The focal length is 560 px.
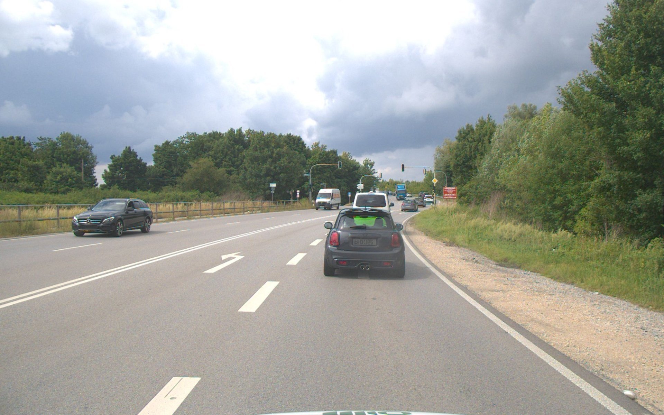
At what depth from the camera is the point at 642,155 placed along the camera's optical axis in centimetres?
1624

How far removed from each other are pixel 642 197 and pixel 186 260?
13.0m

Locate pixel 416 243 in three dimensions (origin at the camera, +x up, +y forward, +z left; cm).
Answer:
(-148, 2225, -317)

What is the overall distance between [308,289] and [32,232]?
17781mm

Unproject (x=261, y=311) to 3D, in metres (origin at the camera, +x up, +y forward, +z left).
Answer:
(-1.45, 7.94, 1.08)

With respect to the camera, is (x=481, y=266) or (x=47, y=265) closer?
(x=47, y=265)

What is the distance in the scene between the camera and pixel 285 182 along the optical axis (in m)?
79.6

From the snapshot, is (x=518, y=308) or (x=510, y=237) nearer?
(x=518, y=308)

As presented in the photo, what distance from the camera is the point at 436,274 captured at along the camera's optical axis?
1238 centimetres

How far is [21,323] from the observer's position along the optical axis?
22.7 feet

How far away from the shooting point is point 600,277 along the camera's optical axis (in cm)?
1268

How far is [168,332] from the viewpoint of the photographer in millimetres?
6666

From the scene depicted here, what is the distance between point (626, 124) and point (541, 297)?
31.7 feet

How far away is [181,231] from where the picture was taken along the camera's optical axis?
88.3 ft

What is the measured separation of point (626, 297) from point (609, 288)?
2.58 ft

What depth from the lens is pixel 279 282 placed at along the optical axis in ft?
35.5

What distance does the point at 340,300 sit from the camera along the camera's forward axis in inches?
353

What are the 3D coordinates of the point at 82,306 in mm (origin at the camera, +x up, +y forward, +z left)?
(-1425, 8120, 3704)

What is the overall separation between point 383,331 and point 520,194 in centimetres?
2849

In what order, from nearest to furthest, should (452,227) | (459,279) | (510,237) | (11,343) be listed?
(11,343) < (459,279) < (510,237) < (452,227)

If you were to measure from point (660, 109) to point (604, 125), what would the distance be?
1520 mm

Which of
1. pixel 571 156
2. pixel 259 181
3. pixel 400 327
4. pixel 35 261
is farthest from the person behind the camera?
pixel 259 181

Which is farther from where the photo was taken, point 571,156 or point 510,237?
point 571,156
